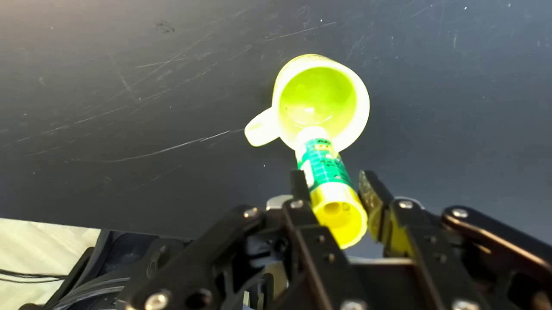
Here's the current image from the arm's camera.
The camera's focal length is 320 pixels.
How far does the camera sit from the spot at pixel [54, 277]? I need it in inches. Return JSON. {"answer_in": 55.5}
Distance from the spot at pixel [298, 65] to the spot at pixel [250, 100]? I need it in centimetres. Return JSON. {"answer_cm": 10.0}
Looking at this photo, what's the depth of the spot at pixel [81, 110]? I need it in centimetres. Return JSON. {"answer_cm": 37.4}
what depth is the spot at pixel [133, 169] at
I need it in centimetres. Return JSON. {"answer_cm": 40.5}
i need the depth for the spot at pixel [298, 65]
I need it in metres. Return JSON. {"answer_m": 0.287}
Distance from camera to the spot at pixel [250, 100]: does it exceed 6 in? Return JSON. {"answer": true}
